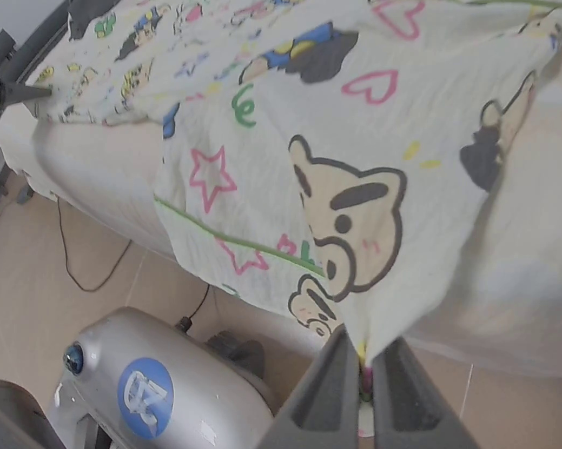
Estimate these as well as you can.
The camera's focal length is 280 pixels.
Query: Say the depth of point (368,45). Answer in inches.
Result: That's 3.6 in.
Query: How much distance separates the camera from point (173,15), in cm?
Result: Estimated at 23.6 cm.
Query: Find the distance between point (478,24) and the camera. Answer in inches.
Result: That's 3.1 in.
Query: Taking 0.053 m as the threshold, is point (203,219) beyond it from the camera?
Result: yes
